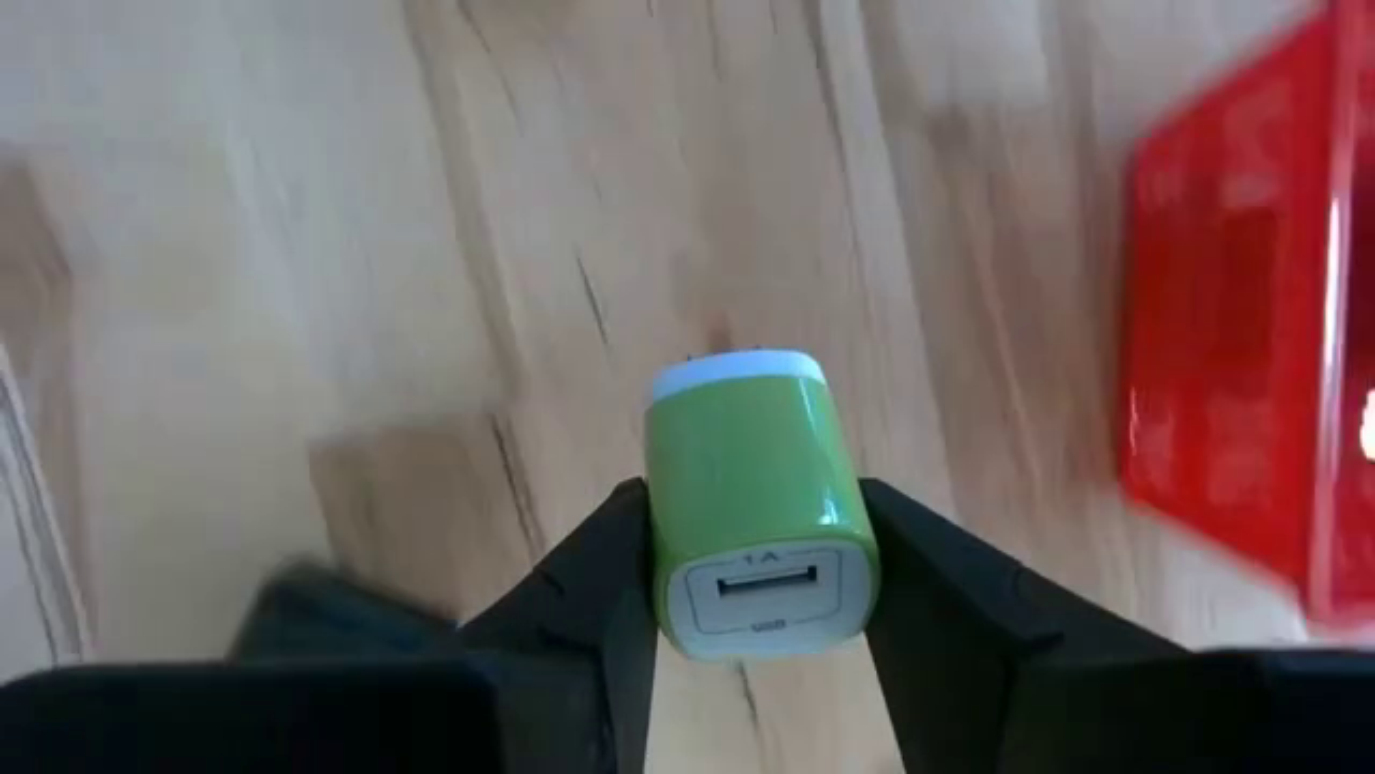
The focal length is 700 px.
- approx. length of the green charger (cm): 4.1
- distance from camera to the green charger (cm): 8.0
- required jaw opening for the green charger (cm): 2.6
